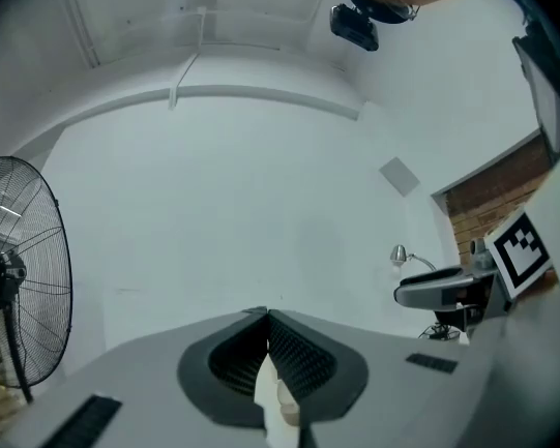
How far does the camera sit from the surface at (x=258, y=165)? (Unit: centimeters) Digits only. 64.2
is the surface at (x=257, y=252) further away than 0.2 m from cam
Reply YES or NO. YES
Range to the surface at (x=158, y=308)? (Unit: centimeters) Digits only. 37.5
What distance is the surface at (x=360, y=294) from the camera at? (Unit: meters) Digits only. 0.569
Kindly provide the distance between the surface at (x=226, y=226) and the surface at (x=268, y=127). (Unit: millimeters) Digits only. 560
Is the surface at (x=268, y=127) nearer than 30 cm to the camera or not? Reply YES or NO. NO
